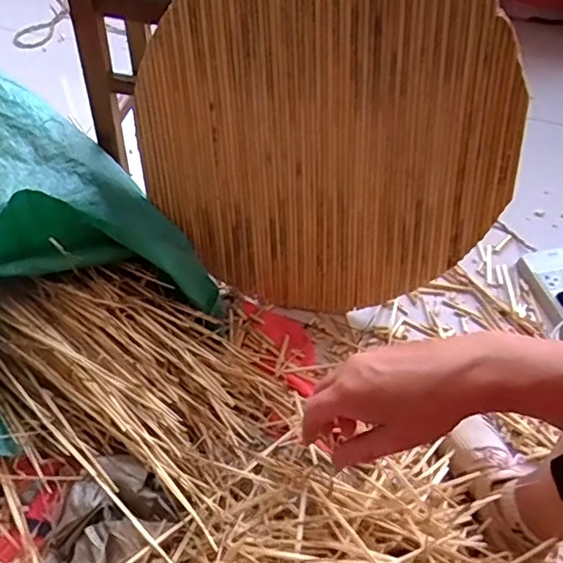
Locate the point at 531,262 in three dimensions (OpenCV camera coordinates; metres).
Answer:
(0.477, -0.037, 1.073)

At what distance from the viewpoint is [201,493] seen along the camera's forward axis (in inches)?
27.47

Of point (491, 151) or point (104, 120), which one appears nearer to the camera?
point (491, 151)

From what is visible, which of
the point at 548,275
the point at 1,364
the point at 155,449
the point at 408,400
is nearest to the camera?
the point at 408,400

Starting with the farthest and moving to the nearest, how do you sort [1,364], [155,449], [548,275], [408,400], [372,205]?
[548,275]
[372,205]
[1,364]
[155,449]
[408,400]

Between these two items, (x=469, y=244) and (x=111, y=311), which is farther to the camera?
(x=469, y=244)

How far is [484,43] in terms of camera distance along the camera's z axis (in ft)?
2.35

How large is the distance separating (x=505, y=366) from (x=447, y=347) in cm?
3.8

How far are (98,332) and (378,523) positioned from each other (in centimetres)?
44.8

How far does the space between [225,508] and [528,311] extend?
2.165 ft

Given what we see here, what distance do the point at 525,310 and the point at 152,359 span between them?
0.68 meters

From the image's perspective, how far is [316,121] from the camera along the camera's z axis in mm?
804

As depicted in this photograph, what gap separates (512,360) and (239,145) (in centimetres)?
58.5

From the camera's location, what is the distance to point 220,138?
2.717 ft

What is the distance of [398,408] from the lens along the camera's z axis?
1.207ft

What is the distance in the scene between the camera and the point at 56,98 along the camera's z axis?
149.2 cm

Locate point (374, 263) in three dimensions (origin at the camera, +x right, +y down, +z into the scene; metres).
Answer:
(0.157, -0.031, 0.935)

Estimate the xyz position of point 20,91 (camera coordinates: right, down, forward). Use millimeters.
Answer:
(-488, -355, 995)

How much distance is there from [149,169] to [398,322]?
507mm

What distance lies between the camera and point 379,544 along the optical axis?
646mm

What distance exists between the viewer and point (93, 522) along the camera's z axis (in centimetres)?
66.0

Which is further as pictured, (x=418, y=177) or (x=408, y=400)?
(x=418, y=177)

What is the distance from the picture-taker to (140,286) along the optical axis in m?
0.84
